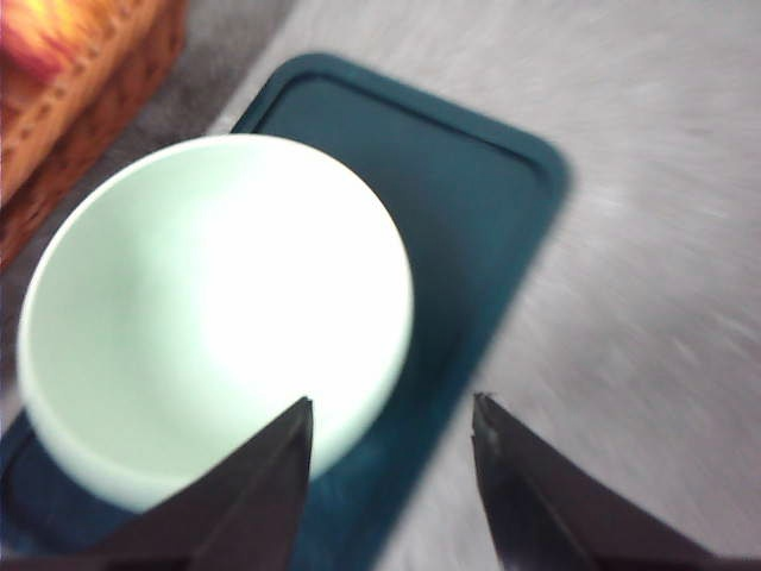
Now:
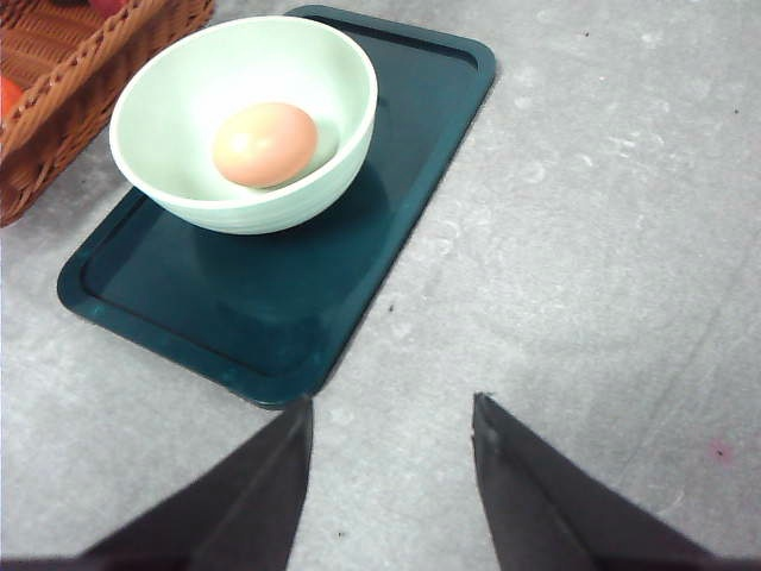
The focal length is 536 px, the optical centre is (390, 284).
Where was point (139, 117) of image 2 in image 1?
[61, 309]
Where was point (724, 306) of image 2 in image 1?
out of view
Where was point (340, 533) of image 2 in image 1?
out of view
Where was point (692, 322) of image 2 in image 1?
out of view
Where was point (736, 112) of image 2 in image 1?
out of view
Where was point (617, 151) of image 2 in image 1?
[735, 344]
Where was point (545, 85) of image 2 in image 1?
[639, 216]
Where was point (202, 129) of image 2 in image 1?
[160, 289]
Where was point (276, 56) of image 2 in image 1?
[265, 194]
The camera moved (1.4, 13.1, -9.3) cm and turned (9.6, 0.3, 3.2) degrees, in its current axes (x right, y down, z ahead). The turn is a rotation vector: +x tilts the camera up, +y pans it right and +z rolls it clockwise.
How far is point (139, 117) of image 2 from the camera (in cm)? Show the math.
Match in image 1: (61, 309)
Lens distortion: small
Corrected for the turn = (61, 309) rotated by (-9.6, -0.3, -3.2) degrees = (53, 420)
Parallax in y = 420 - 117 = 303 px
Pixels from centre = 420 - 284 = 136 px
Depth = (focal length · move down - pixels from centre · move ahead) / parallax = (536 · 13.1 - 136 · (-9.3)) / 303 = (7021.6 - (-1264.8)) / 303 = 8286.4 / 303 = 27.3 cm
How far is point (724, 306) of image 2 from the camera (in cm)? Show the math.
Match in image 1: out of view, so can't triangulate
Depth by eye ≈ 26.2 cm
